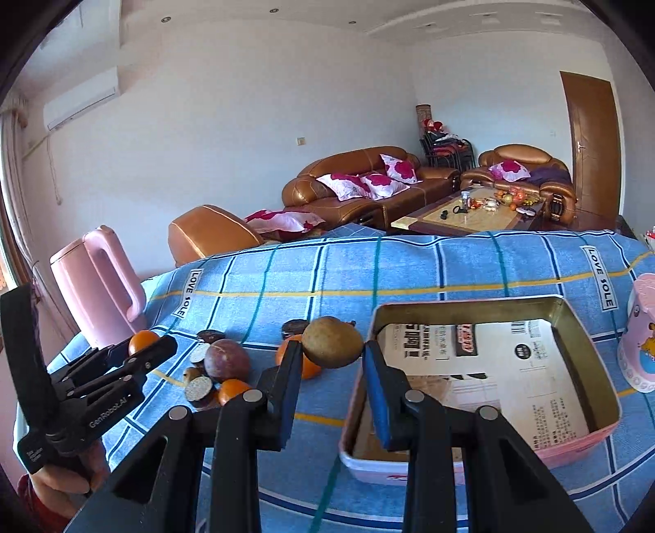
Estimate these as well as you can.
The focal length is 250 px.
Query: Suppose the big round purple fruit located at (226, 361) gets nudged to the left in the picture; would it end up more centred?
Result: No
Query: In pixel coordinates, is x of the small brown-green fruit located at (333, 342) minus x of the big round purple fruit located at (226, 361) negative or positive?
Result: Positive
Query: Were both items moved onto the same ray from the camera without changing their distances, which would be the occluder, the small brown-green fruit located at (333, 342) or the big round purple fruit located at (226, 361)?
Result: The small brown-green fruit
